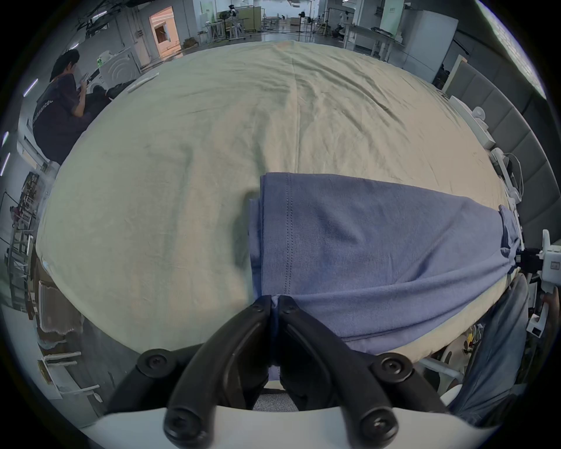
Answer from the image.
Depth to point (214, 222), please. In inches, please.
5.3 in.
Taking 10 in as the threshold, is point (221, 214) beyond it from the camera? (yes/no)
No.
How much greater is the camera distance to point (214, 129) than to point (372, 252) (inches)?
2.3 in.
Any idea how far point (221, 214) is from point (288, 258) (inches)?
2.7 in.
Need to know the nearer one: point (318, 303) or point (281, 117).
Point (318, 303).
